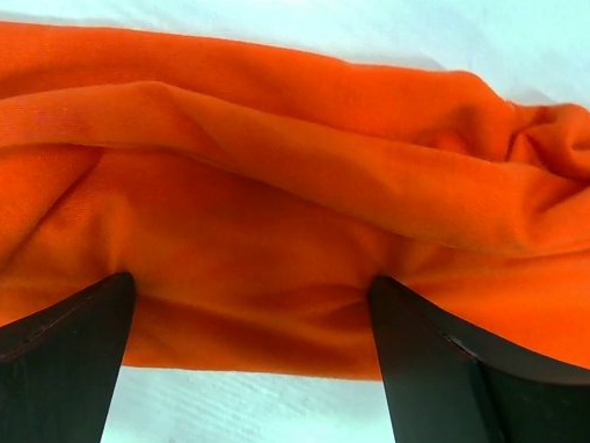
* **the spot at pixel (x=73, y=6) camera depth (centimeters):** 12.1
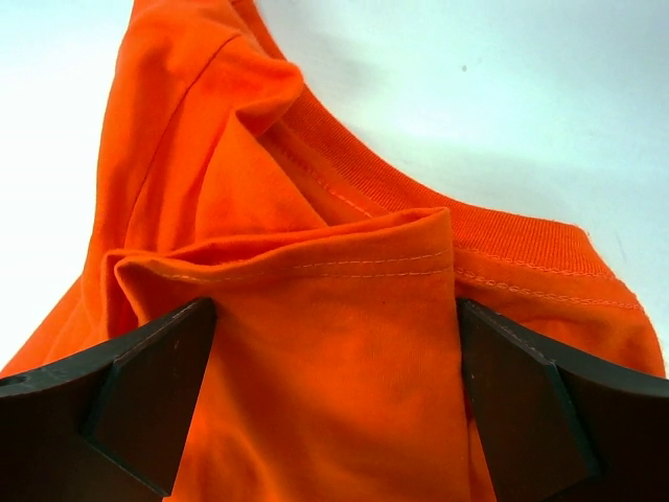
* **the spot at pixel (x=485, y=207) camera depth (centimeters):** 15.6
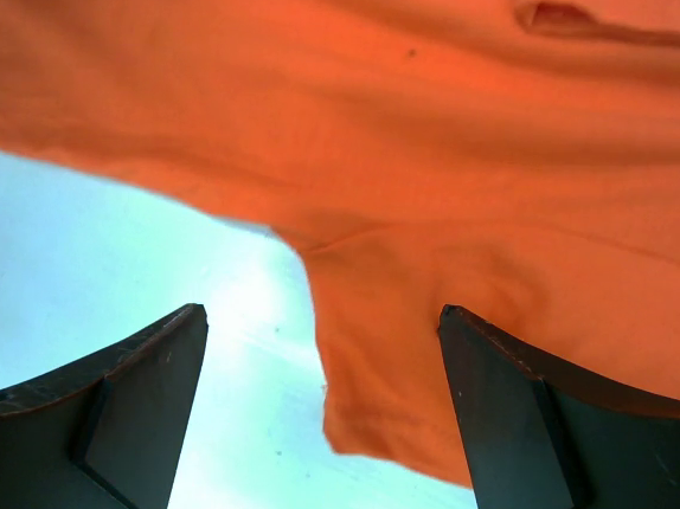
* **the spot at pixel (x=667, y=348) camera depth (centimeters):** 16.7
